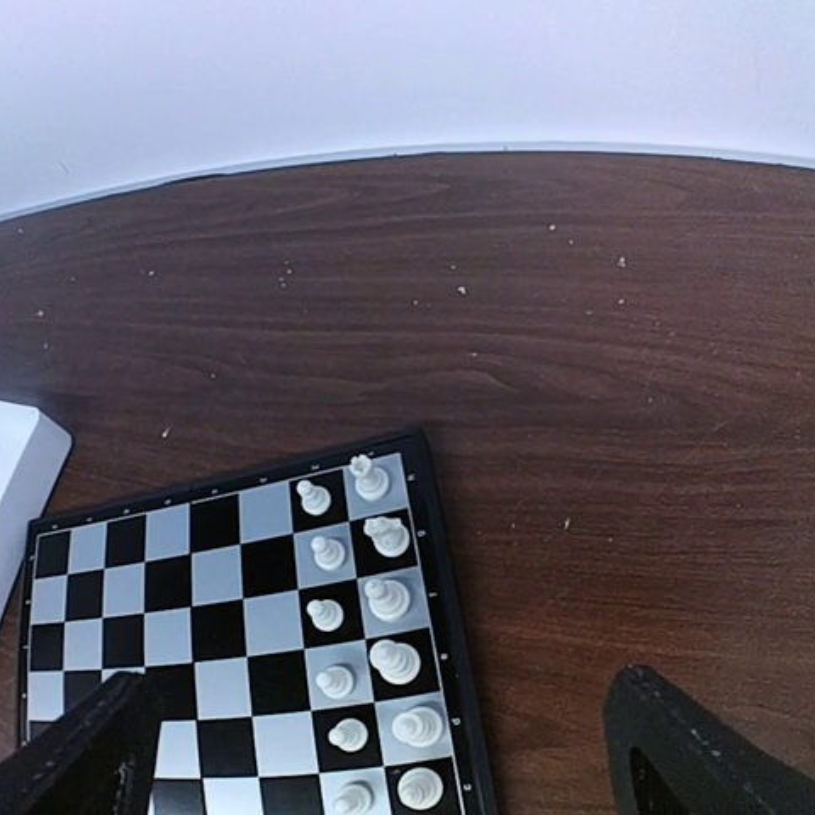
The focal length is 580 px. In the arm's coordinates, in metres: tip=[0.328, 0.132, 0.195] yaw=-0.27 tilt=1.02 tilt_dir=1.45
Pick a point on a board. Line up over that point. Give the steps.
Board: at (182, 586)
Going straight down, the gripper lands at: (476, 727)
Gap right in the image ≈ -0.155 m
Gap up in the image ≈ 0.076 m
Image right, in the arm's axes = (cos(yaw), sin(yaw)) = (cos(-0.27), sin(-0.27)) = (0.964, -0.267)
Image up, in the arm's axes = (-sin(yaw), cos(yaw)) = (0.267, 0.964)
Move = gap right * image right + gap up * image up = -0.155 * (0.964, -0.267) + 0.076 * (0.267, 0.964) = (-0.129, 0.115) m
Target = tip + move = (0.328, 0.132) + (-0.129, 0.115) = (0.199, 0.247) m
Distance to move = sqrt((-0.129)^2 + 0.115^2) = 0.173 m
Lined up before the move (within 0.02 m)? 0.173 >= 0.02, so no
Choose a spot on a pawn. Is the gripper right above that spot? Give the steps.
Pawn: at (314, 496)
Going straight down, the gripper lands at: (476, 727)
Gap right in the image ≈ -0.073 m
Gap up in the image ≈ 0.119 m
Image right, in the arm's axes = (cos(yaw), sin(yaw)) = (cos(-0.27), sin(-0.27)) = (0.964, -0.267)
Image up, in the arm's axes = (-sin(yaw), cos(yaw)) = (0.267, 0.964)
Move = gap right * image right + gap up * image up = -0.073 * (0.964, -0.267) + 0.119 * (0.267, 0.964) = (-0.039, 0.134) m
Target = tip + move = (0.328, 0.132) + (-0.039, 0.134) = (0.289, 0.266) m
Distance to move = sqrt((-0.039)^2 + 0.134^2) = 0.140 m
Lined up (within 0.02 m)? 0.140 >= 0.02, so no
